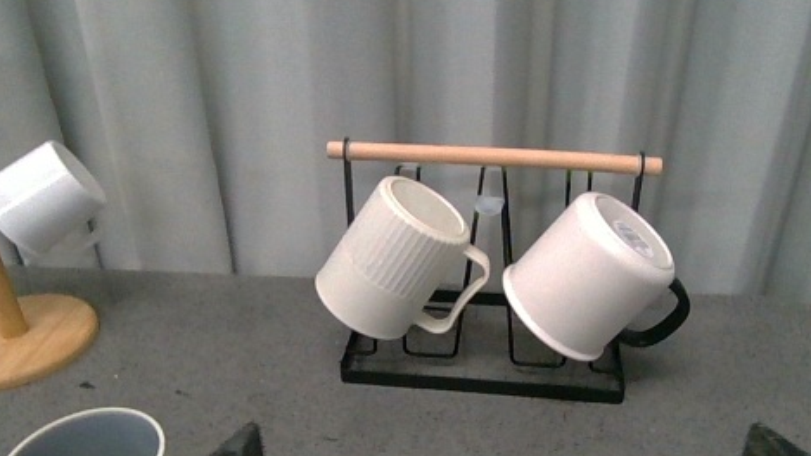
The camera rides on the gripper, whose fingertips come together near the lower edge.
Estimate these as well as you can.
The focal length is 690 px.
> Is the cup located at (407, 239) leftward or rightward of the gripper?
left
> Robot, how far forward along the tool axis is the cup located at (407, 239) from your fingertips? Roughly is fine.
~34 cm
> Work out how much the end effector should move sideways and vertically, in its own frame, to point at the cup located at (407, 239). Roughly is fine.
3 cm to the left, 14 cm down
